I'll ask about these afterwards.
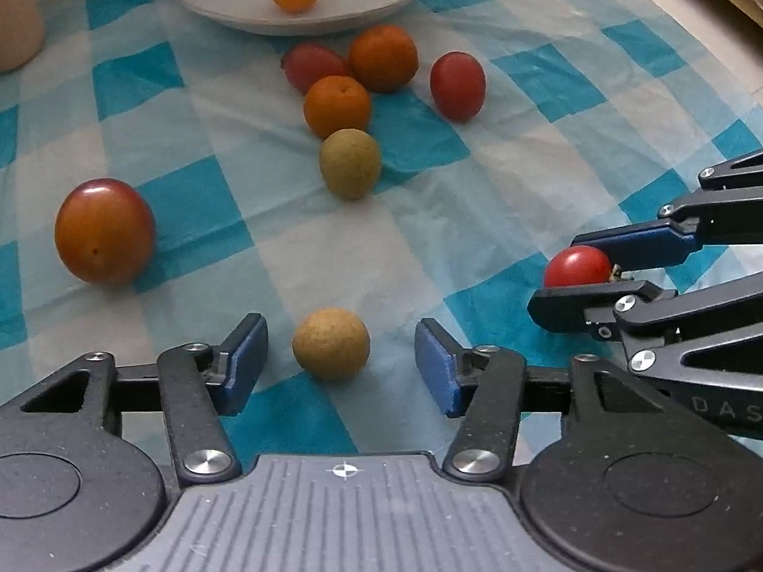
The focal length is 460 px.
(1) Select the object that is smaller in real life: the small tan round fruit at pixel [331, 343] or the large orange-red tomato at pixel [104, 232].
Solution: The small tan round fruit
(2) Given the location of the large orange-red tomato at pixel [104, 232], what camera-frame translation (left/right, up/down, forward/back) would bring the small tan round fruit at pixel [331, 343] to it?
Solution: Left 8.5 cm, up 3.6 cm, forward 0.8 cm
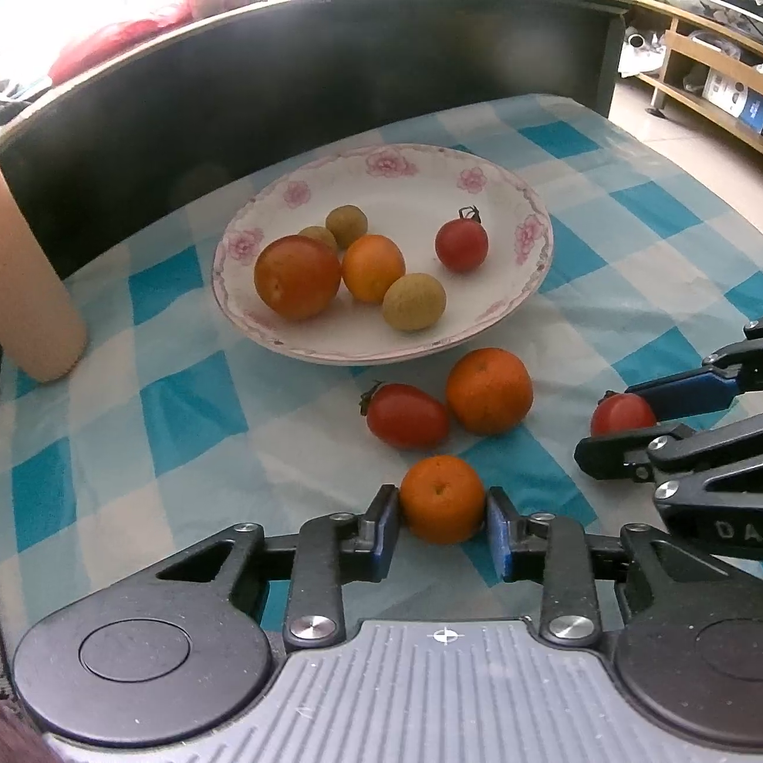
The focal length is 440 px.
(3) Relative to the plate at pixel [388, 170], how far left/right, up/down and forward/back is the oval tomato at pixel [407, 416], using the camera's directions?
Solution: Right 2.3 cm, down 16.0 cm, back 9.3 cm
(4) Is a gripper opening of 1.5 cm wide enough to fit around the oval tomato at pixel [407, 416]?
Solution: No
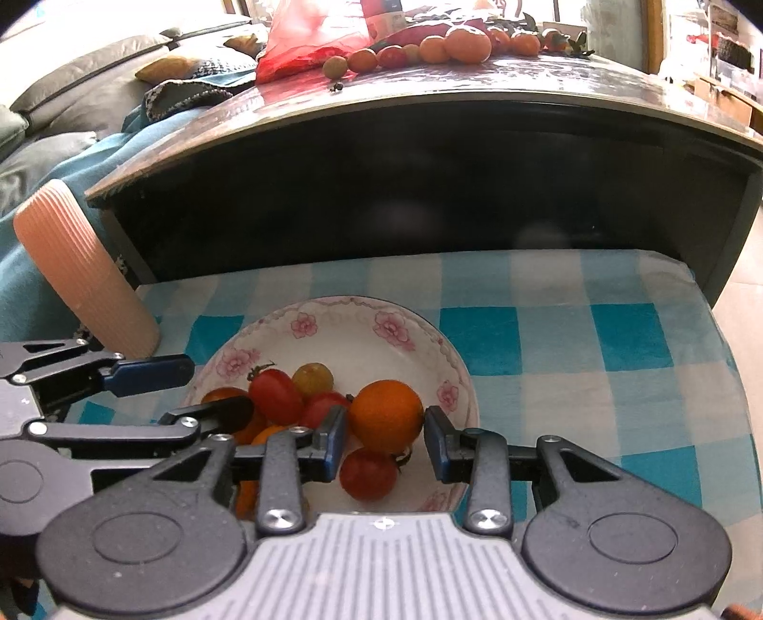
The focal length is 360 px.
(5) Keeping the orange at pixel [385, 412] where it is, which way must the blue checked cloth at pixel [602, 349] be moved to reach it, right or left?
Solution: Left
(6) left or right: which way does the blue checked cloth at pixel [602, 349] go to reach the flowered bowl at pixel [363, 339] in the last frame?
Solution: Left
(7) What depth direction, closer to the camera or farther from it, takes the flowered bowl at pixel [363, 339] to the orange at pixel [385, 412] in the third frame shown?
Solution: Closer
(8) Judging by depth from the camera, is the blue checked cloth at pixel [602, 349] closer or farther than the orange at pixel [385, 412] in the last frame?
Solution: Farther
